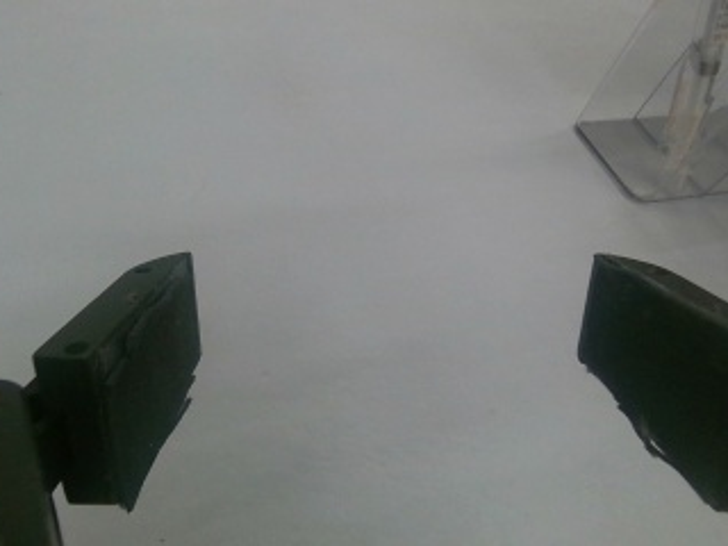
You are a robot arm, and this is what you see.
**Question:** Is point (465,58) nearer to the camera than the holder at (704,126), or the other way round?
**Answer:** the holder at (704,126)

